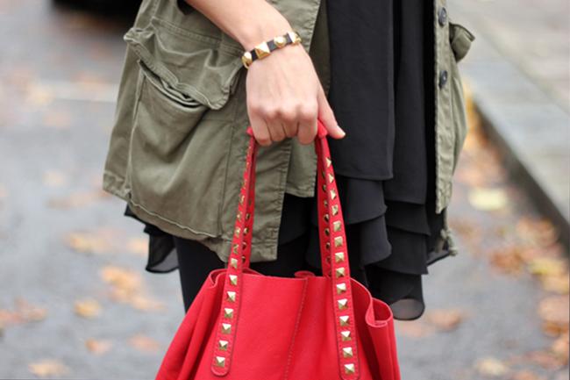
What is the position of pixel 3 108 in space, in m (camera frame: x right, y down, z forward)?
(-1.89, -0.55, 12.21)

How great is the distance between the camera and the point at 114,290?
25.6 ft

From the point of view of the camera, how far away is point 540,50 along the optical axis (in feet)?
47.3

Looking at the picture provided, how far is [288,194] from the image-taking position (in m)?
3.36

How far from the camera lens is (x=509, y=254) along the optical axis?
876cm

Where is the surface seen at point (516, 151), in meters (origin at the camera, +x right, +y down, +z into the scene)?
(1.31, -0.22, 10.26)

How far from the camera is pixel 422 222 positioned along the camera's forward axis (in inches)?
144

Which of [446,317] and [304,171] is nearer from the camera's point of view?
[304,171]

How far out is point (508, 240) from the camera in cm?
905

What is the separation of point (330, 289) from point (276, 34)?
45 cm

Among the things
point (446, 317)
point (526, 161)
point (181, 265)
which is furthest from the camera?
point (526, 161)

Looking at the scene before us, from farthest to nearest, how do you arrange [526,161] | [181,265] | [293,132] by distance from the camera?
[526,161] > [181,265] > [293,132]

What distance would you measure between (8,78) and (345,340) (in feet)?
35.5

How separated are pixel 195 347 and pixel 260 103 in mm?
475

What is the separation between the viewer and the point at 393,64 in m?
3.39

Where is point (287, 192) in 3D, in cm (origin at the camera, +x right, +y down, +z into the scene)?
(0, 0, 331)

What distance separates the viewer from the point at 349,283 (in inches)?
120

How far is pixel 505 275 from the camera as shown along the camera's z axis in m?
8.38

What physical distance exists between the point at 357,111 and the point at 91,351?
3.76m

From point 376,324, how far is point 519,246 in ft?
19.6

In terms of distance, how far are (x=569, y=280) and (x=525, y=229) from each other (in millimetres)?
1074

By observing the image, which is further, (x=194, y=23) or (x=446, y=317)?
(x=446, y=317)

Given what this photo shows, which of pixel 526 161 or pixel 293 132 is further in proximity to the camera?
pixel 526 161
